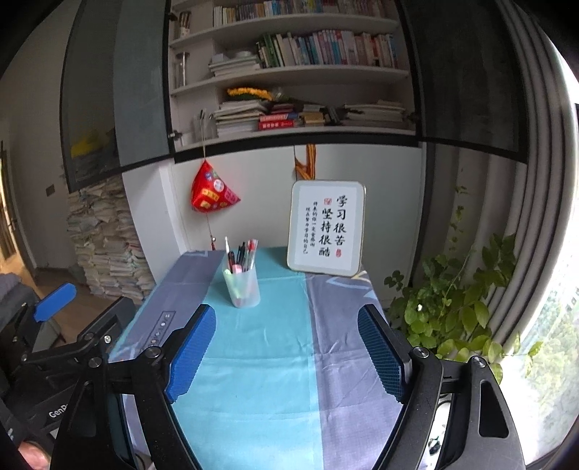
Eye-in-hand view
is pixel (x=346, y=207) further away than 1000mm from cam
No
Pixel (x=425, y=151) and pixel (x=287, y=287): which one is nearer to the camera?
Pixel (x=287, y=287)
Is the camera more than 300mm away from pixel (x=411, y=157)?
Yes
Okay, pixel (x=399, y=182) versus pixel (x=447, y=269): which one's closer to the camera?
Pixel (x=447, y=269)
